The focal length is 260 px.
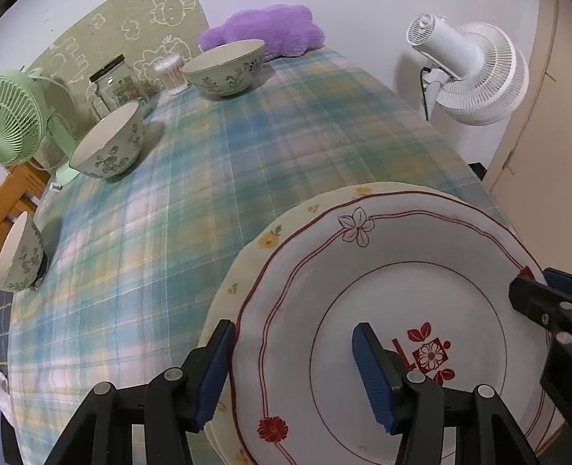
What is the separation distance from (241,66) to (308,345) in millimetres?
333

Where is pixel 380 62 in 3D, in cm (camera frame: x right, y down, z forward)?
(24.1, -46.0, 53.5)

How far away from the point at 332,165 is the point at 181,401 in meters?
0.214

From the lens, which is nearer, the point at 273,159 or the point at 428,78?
the point at 273,159

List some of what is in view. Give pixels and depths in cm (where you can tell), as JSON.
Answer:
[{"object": "white fan", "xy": [477, 78], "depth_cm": 35.1}, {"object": "white plate", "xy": [373, 268], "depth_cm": 12.8}, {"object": "cream plate", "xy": [249, 252], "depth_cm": 14.2}, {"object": "purple cushion", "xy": [265, 30]}, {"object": "wide bowl", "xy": [228, 70], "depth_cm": 28.1}, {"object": "glass jar", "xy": [114, 80]}]

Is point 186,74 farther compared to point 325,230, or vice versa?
point 186,74

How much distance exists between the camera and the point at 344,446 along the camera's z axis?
0.083 m

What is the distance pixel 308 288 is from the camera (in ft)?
0.380

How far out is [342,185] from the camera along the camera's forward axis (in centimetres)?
21.2

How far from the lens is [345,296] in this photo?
0.408ft

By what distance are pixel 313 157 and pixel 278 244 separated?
13.8 cm

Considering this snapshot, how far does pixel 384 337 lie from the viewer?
0.379 feet

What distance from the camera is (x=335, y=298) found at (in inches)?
4.85

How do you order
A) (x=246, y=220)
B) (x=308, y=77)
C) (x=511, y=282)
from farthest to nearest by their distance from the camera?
1. (x=308, y=77)
2. (x=246, y=220)
3. (x=511, y=282)

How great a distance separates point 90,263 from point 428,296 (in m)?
0.322

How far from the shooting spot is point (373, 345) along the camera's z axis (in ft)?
0.290

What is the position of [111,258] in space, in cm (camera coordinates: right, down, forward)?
(-18.5, 2.2, 22.4)

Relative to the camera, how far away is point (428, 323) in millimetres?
113
